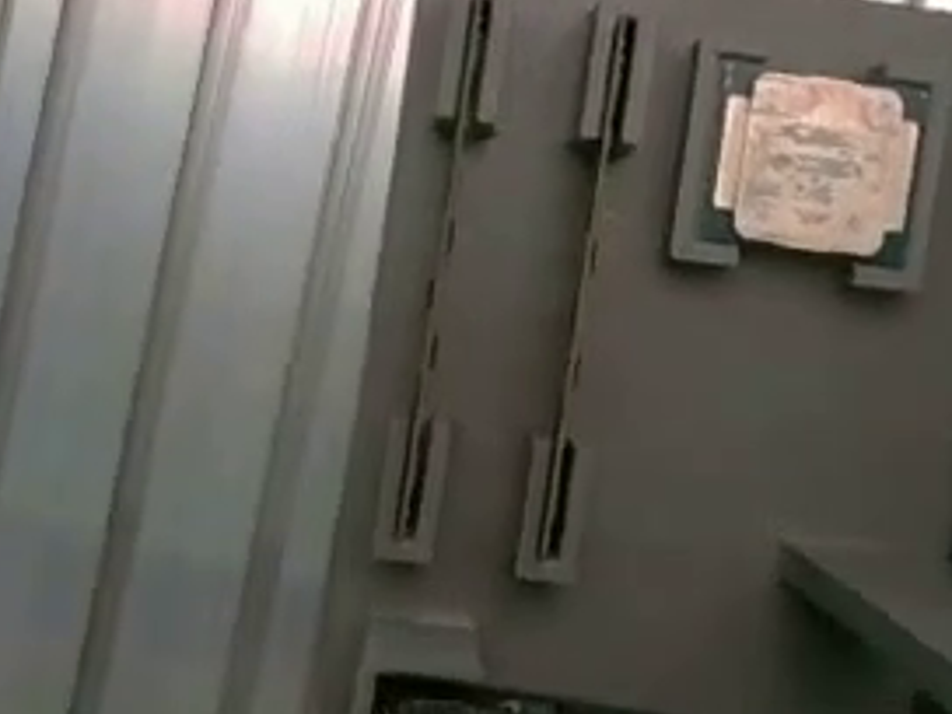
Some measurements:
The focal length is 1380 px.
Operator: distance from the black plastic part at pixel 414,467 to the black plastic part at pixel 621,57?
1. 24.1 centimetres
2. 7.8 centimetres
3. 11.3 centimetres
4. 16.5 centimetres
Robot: 3
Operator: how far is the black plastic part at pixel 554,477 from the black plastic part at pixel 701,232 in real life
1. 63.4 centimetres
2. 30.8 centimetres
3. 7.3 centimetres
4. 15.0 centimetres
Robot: 3
